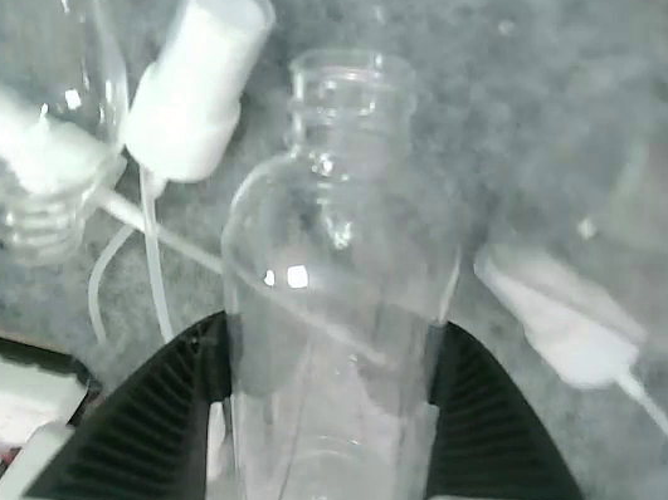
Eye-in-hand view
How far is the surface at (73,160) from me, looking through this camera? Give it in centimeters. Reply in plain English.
From the lens, the surface at (73,160) is about 15.1 centimeters away.
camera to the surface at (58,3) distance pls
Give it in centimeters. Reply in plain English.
The surface at (58,3) has a depth from the camera of 14.0 centimeters.
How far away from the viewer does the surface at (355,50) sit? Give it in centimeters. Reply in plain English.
Relative to the camera, the surface at (355,50) sits at a depth of 13.4 centimeters.
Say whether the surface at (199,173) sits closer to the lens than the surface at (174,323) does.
yes
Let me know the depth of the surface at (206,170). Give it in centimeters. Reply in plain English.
In camera coordinates, the surface at (206,170) has a depth of 14.8 centimeters.
